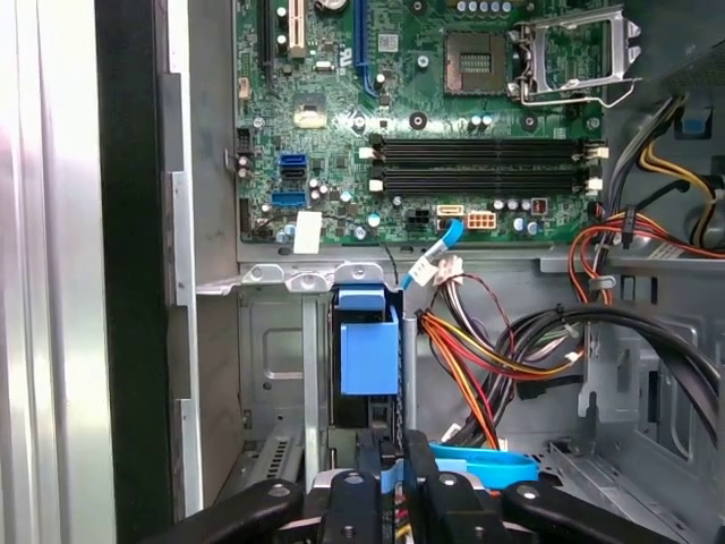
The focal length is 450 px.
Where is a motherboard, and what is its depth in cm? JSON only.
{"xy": [383, 119], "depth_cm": 30.2}
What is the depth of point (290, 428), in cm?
32.2
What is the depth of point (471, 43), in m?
0.30
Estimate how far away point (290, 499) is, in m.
0.10
